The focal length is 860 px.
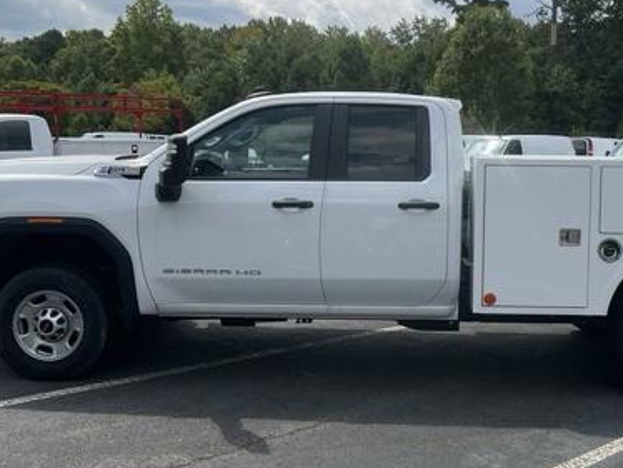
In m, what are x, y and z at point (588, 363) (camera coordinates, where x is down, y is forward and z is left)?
(1.06, 6.89, -2.25)

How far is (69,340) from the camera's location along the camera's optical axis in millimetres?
6386

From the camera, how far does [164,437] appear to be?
17.4 feet

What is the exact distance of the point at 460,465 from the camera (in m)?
4.78

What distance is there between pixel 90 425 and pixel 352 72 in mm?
51031

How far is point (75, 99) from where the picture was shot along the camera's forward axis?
25335 mm

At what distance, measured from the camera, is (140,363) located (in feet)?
22.9

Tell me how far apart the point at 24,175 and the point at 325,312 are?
236 centimetres

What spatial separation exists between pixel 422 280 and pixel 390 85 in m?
55.6

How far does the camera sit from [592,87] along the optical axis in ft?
190

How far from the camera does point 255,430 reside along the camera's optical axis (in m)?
5.41

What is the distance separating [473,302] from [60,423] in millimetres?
2736

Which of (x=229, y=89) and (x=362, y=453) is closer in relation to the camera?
(x=362, y=453)

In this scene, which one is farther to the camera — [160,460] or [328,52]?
[328,52]

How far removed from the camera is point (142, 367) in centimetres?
689

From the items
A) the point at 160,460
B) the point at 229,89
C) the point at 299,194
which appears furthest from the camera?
the point at 229,89

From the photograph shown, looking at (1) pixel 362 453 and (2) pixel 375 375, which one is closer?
(1) pixel 362 453

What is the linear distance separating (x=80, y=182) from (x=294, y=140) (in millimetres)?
1515

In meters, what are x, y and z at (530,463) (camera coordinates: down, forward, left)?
(1.28, 4.78, -1.22)

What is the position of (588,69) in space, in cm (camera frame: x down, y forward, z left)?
(-1174, 5957, -1974)

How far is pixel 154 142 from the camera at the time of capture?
56.1 ft

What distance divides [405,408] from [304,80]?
5339 cm

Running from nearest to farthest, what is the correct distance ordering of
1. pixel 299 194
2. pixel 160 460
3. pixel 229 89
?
pixel 160 460, pixel 299 194, pixel 229 89
